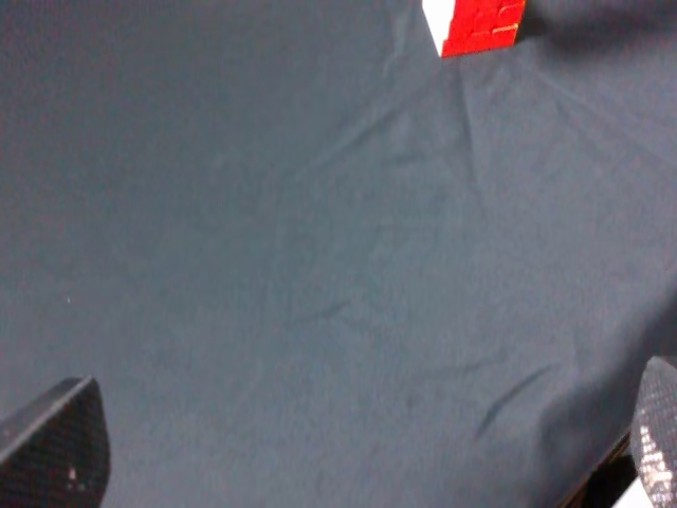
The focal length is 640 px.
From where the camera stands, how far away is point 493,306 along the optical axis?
0.369m

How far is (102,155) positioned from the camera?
0.441 meters

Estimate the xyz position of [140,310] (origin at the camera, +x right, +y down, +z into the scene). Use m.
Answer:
(-0.120, 0.038, 0.393)

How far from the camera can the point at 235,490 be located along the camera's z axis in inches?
13.18

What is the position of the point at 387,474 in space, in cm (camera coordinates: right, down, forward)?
(2.6, 11.5, 32.9)

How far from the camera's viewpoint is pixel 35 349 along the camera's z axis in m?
0.380

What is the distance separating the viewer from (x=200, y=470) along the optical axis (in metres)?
0.342

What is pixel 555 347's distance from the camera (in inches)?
13.91

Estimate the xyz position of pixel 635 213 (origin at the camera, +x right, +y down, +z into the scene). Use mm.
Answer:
(179, -21, 389)

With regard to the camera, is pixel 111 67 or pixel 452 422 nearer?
pixel 452 422

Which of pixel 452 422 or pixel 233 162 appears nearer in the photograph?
pixel 452 422

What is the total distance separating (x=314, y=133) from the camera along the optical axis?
446 millimetres

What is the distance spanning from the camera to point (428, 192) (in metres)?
0.415

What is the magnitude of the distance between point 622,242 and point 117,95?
0.349m

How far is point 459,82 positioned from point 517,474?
0.835ft

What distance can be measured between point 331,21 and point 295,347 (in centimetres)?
25.4

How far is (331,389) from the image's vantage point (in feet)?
1.177

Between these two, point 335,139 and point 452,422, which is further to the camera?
point 335,139

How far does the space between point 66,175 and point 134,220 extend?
5.9 cm

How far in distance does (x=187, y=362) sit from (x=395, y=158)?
18.7 centimetres

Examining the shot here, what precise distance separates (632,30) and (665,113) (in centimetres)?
7.7
